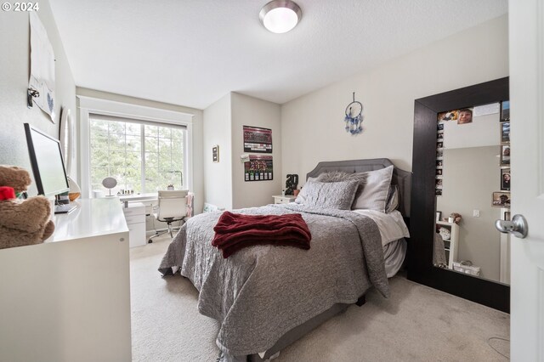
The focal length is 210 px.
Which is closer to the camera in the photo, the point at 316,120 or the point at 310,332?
the point at 310,332

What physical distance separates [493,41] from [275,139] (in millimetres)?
3001

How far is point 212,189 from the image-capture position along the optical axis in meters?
4.29

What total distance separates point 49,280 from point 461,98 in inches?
119

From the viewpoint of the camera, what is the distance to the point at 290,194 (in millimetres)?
3820

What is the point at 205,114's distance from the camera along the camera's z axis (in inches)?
179

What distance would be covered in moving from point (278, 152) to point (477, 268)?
3181 millimetres

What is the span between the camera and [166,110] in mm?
4148

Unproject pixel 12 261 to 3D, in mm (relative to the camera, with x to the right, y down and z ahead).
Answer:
(-867, 268, 710)

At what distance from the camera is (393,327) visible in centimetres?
154

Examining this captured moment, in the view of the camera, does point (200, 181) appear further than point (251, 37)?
Yes

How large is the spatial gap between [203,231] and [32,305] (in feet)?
3.47

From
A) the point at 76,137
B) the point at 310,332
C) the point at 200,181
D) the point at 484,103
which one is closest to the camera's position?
the point at 310,332

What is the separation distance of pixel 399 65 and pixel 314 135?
145 cm

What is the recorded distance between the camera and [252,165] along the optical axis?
3.84 metres

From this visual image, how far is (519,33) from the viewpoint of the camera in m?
0.67

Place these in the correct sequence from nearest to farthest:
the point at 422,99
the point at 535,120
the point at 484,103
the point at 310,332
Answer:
the point at 535,120 < the point at 310,332 < the point at 484,103 < the point at 422,99

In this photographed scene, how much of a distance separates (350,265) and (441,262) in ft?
3.78

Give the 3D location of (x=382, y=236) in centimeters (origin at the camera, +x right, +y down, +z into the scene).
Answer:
(105, 53, 202)

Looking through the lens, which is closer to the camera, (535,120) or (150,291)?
(535,120)

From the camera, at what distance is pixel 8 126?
3.39 feet

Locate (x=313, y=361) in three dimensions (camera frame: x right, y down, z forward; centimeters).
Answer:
(24, 107, 126)

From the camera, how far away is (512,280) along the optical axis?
70cm
